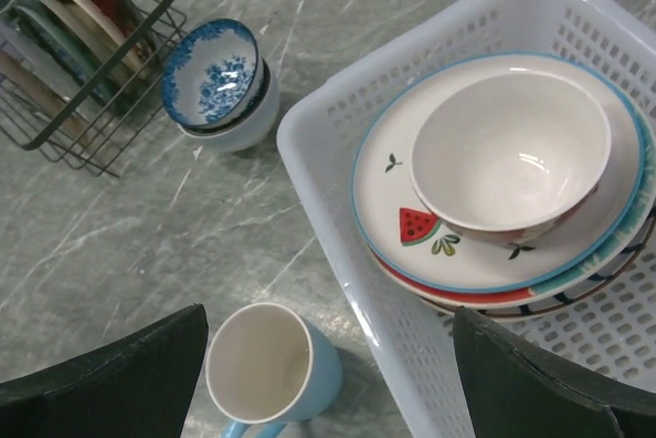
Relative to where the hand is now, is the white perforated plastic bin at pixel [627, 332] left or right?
Looks like right.
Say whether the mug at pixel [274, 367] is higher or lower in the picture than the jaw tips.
In the picture, the mug at pixel [274, 367] appears lower than the jaw tips.
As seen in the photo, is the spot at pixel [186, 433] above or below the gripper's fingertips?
In the photo, the spot at pixel [186, 433] is below the gripper's fingertips.
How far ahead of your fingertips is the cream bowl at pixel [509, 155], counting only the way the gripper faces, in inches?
Roughly 6.2 inches.
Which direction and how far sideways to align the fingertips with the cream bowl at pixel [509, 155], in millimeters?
Looks like 115 millimeters right.
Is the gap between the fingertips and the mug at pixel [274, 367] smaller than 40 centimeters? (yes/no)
Yes.
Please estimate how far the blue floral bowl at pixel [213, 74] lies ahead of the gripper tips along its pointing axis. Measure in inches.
About 15.4 inches.
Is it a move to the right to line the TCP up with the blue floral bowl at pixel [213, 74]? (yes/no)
No.
